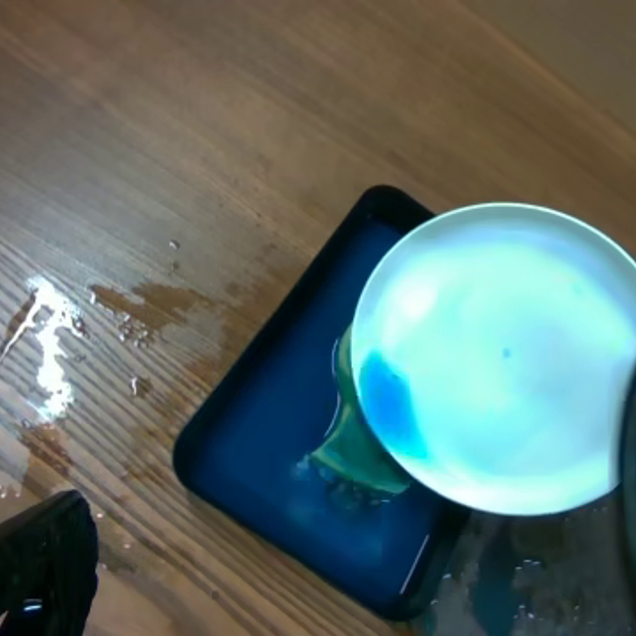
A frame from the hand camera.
[INFO] fingertips → the white plate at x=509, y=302 (cm): 24.8
